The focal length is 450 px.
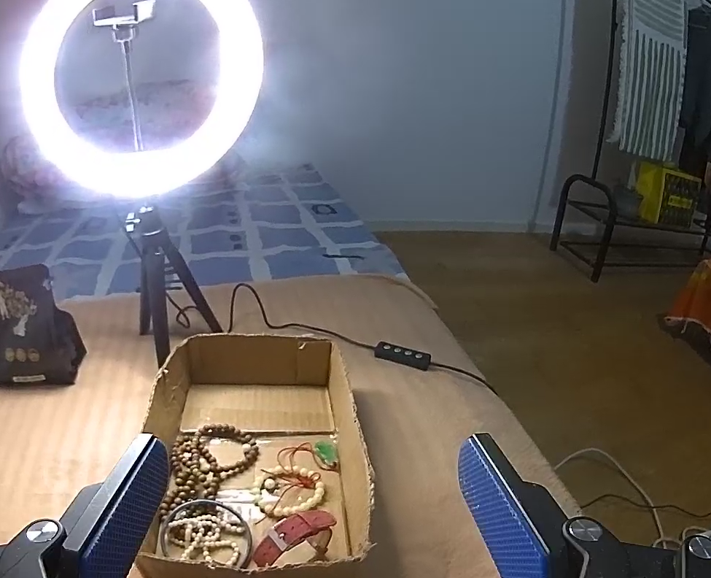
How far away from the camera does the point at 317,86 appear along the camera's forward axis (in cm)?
158.2

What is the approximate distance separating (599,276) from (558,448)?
1.092 meters

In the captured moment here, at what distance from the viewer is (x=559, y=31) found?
1693 millimetres

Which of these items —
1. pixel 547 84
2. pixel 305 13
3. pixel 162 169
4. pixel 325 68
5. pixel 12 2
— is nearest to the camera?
pixel 162 169

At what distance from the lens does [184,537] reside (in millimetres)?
285

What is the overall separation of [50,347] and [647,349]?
156.0 cm

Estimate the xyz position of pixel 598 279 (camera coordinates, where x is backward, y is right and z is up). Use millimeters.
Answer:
(-1685, 1019, 55)

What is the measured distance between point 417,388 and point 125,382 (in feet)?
1.115

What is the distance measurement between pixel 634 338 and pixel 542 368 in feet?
1.508

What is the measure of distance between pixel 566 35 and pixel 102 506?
2316mm

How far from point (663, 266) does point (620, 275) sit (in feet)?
1.527

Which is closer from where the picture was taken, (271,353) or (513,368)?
(271,353)

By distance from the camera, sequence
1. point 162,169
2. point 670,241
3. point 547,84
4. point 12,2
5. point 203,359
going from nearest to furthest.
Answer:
point 162,169 → point 203,359 → point 12,2 → point 547,84 → point 670,241

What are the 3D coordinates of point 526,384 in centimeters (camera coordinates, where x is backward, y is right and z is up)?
(-108.5, 44.5, -24.0)

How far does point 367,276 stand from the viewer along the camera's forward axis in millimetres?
765

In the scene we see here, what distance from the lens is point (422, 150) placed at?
1823mm

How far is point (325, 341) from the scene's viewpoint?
46.6 cm

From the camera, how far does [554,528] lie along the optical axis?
0.077 meters

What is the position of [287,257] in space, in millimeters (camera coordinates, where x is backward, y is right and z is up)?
(-840, -127, 59)

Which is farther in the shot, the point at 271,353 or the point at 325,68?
the point at 325,68

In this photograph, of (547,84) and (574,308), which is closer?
(574,308)

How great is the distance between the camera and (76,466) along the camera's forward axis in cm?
34.3

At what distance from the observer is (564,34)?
1703 millimetres
